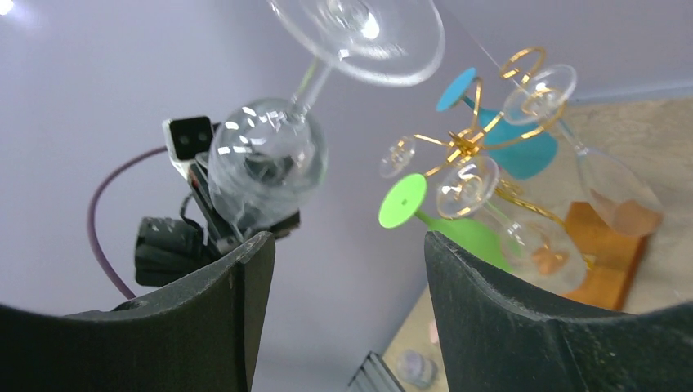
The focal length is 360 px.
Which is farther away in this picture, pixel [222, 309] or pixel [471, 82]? pixel [471, 82]
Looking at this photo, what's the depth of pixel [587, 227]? 574 mm
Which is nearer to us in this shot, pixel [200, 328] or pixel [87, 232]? pixel [200, 328]
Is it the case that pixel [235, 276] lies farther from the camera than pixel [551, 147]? nope
